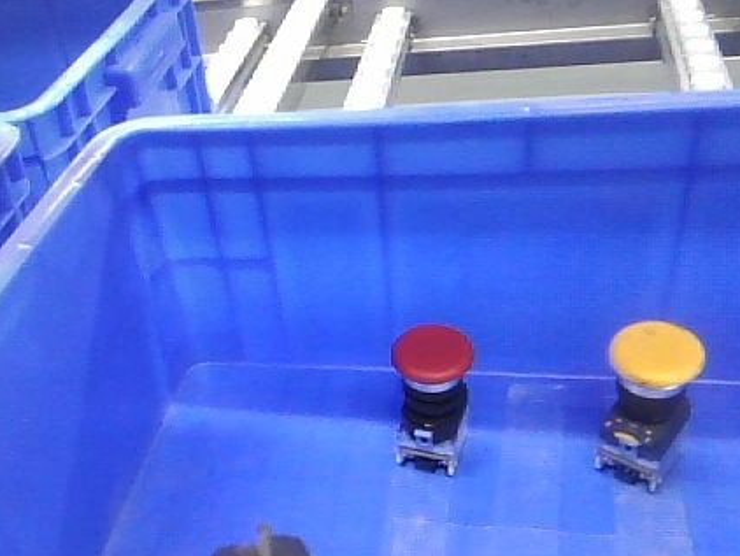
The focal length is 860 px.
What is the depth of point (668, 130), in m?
0.38
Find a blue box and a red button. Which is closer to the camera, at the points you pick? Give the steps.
Blue box: pixel (185, 325), depth ≈ 52.1 cm
Red button: pixel (434, 355), depth ≈ 40.7 cm
Comparison: 40.7 < 52.1
Closer to the camera: red button
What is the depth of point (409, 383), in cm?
41.3
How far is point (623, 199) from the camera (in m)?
0.41
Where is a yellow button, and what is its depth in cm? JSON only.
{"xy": [656, 355], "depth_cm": 37.8}
